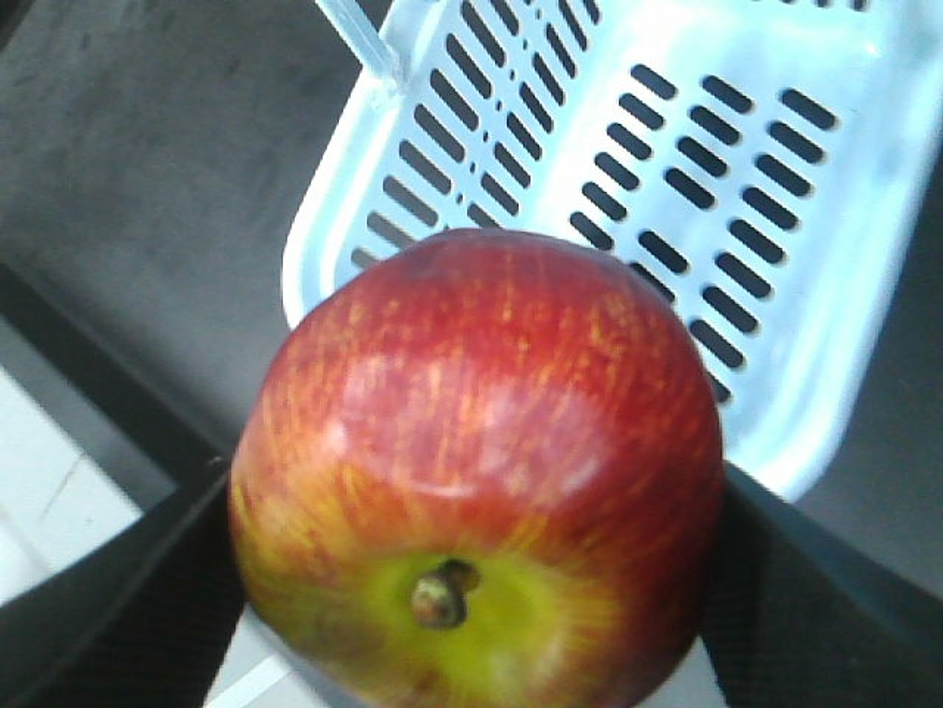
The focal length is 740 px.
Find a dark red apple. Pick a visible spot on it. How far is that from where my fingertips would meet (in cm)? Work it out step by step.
Where the fingertips would meet: pixel (474, 519), depth ≈ 12.0 cm
Dark red apple: pixel (476, 487), depth ≈ 7.9 cm
Forward = object depth - fingertip depth = 7.9 - 12.0 = -4.1 cm
Right of the fingertips ≈ 0.0 cm
Down from the fingertips ≈ -1.4 cm
Distance = √(forward² + right² + down²) = √((-4.1)² + 0.0² + (-1.4)²) = 4.3 cm
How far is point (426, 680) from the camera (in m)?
0.100
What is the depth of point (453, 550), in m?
0.082
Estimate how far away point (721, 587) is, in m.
0.107
